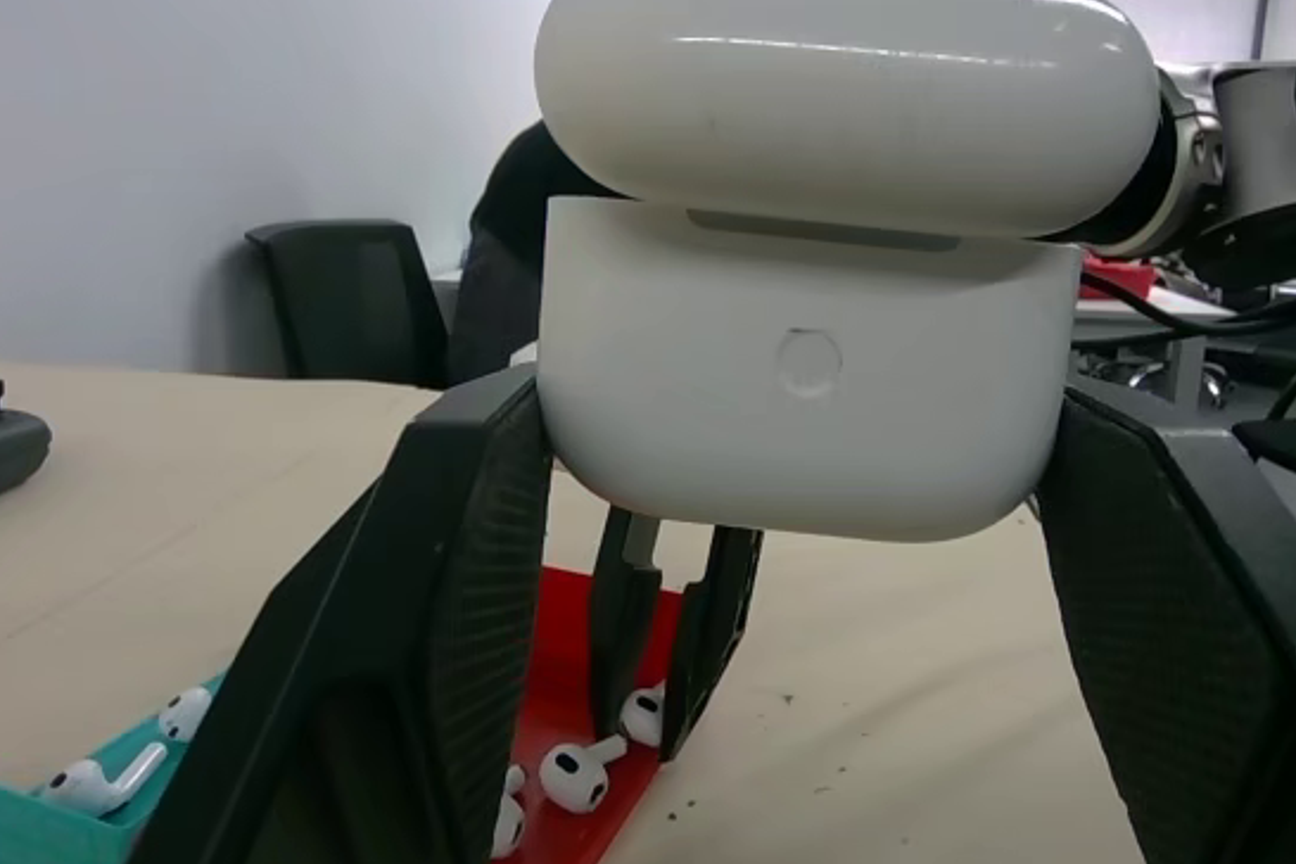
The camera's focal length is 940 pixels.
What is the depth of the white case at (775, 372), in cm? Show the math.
Actual size ≈ 5.0 cm
Endpoints: (537, 348), (1062, 403)
Size in pixels = √((1062 - 537)² + (403 - 348)²) = 528 px
Distance = focal length · actual size / size in pixels = 940 · 5.0 / 528 = 8.9 cm
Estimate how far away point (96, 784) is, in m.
0.22
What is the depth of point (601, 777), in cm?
23.8
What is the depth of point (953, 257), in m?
0.09
